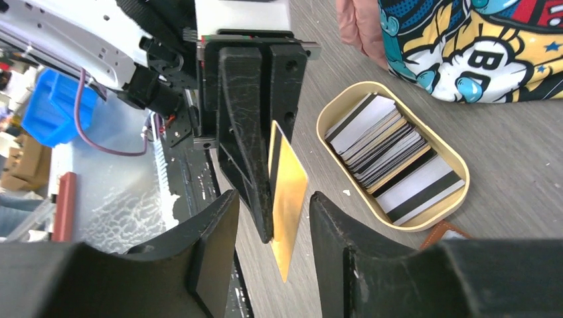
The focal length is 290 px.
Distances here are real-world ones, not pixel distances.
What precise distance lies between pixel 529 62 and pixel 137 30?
0.38 m

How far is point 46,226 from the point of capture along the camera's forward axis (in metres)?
0.75

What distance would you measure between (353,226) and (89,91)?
0.99m

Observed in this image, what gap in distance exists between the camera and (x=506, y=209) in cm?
28.2

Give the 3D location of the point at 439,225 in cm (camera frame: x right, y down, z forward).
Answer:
(17.1, 6.7, 30.3)

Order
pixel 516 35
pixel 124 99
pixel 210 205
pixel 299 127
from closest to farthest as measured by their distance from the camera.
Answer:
1. pixel 210 205
2. pixel 516 35
3. pixel 299 127
4. pixel 124 99

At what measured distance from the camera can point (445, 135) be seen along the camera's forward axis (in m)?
0.33

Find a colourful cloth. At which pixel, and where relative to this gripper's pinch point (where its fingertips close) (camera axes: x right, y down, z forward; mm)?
(479, 46), offset (222, -145, 160)

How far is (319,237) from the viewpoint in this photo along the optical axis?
10.4 centimetres

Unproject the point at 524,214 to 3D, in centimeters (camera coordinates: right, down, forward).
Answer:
(23.7, 5.0, 27.4)

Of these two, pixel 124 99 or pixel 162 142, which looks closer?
pixel 124 99

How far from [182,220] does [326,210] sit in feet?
1.49

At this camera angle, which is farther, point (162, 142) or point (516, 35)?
point (162, 142)

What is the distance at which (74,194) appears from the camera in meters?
0.75

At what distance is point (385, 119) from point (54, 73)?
3.376 feet

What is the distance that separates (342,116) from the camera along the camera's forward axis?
1.278ft

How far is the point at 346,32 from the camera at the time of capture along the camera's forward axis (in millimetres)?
340

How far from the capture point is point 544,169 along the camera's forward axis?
0.28m
